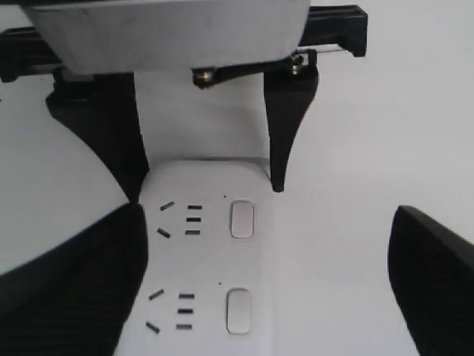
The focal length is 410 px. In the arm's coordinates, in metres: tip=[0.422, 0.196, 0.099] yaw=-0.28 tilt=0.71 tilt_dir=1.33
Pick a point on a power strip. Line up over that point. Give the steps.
Power strip: pixel (199, 264)
Spot straight below the gripper: (267, 270)
Error right in the image ≈ -0.034 m
Error up in the image ≈ 0.002 m
Image right, in the arm's axes = (cos(yaw), sin(yaw)) = (cos(-0.28), sin(-0.28)) = (0.961, -0.276)
Image up, in the arm's axes = (-sin(yaw), cos(yaw)) = (0.276, 0.961)
Move = error right × image right + error up × image up = -0.034 × (0.961, -0.276) + 0.002 × (0.276, 0.961) = (-0.032, 0.011) m
New position = tip + move = (0.422, 0.196) + (-0.032, 0.011) = (0.390, 0.207) m
Distance to move = √((-0.032)² + 0.011²) = 0.034 m
Already lined up (within 0.02 m)? 0.034 ≥ 0.02, so no
